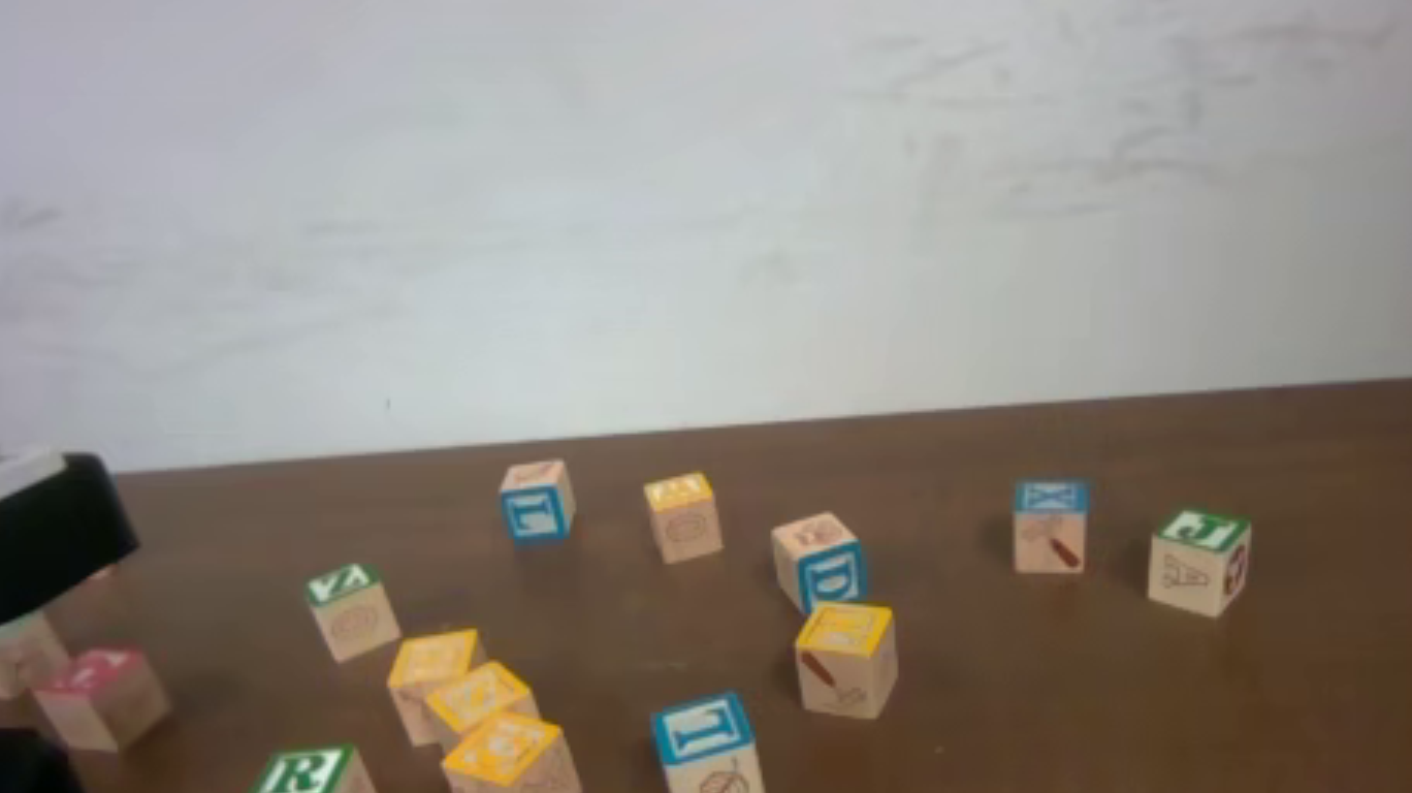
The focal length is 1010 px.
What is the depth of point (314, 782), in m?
0.338
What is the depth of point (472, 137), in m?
0.573
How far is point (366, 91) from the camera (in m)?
0.565
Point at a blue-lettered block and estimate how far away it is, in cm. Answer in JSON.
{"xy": [540, 503], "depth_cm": 53.1}
